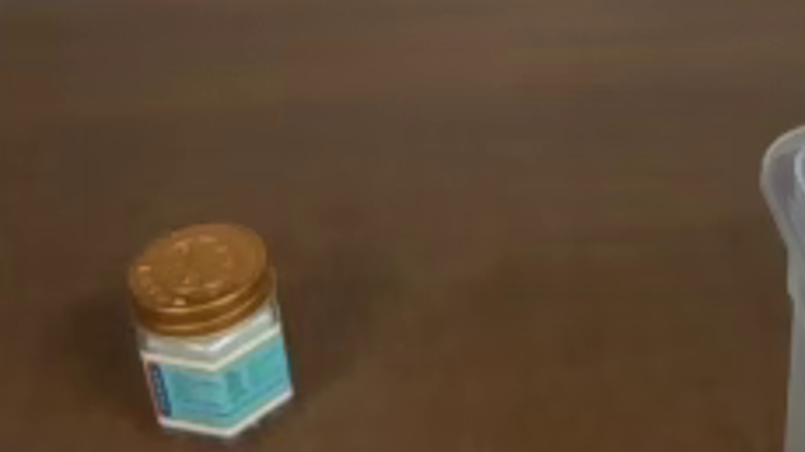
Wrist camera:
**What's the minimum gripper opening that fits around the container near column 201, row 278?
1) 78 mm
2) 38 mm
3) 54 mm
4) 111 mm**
2

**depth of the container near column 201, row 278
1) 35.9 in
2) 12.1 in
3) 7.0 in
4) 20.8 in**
2

